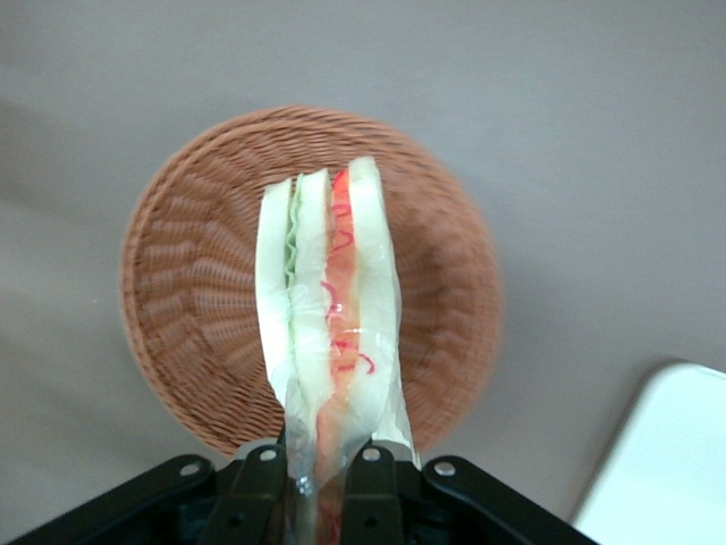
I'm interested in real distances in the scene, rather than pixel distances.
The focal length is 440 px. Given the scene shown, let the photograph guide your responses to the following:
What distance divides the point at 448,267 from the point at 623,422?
21.6 centimetres

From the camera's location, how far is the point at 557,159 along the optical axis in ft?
1.132

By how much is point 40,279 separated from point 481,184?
41.1 centimetres

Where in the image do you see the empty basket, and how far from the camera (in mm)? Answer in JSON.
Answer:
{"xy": [183, 285], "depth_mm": 378}

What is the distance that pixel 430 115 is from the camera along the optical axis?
34.7cm

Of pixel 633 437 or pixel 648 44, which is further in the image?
pixel 633 437

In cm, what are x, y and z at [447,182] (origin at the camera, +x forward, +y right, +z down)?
(30.0, 5.5, -6.6)

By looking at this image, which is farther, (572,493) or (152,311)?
(572,493)

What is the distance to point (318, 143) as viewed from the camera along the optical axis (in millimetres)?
322

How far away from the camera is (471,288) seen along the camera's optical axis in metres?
0.324

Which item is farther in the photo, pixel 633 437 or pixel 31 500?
pixel 31 500

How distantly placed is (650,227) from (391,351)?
305 millimetres

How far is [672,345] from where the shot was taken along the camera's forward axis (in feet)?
1.208

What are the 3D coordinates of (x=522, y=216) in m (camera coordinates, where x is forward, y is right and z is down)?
(0.357, 0.127, -0.051)

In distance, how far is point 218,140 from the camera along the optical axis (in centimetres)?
30.8

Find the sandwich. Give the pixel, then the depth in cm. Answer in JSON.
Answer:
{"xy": [329, 307], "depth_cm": 15.0}

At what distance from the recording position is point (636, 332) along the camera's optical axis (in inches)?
14.52

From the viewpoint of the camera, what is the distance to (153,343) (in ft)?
1.184

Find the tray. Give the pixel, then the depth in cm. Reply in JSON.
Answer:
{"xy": [668, 466], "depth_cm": 38.9}

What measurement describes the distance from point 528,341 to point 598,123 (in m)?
0.183
